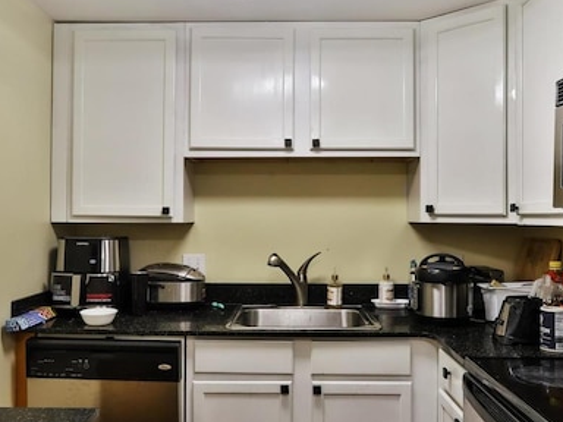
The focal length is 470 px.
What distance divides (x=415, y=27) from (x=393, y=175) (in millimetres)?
743

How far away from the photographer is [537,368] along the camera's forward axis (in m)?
1.37

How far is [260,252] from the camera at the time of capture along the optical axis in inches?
101

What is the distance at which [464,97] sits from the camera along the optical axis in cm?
214

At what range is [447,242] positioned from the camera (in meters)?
2.52

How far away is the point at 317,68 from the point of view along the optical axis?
2.29 meters

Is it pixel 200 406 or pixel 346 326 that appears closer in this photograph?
pixel 200 406

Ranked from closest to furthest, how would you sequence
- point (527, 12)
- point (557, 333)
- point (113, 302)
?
point (557, 333) < point (527, 12) < point (113, 302)

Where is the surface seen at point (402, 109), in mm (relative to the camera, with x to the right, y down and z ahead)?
(585, -490, 2264)

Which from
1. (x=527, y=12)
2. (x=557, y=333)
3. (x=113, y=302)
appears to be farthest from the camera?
(x=113, y=302)

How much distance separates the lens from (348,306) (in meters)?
2.42

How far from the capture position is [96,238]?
7.62ft

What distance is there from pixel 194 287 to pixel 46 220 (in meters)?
0.78

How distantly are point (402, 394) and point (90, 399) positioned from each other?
4.23ft

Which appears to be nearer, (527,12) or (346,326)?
(527,12)

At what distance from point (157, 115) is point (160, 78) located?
0.58ft

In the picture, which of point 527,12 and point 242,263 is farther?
point 242,263

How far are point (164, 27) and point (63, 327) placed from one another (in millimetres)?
1467

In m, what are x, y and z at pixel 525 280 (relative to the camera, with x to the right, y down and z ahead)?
(1.26, 0.36, 2.36)

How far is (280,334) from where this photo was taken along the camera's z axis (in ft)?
6.36

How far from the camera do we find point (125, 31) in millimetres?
2345

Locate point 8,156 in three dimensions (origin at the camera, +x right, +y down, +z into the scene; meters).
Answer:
(-1.14, -0.23, 2.03)

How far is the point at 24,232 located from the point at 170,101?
0.89 meters
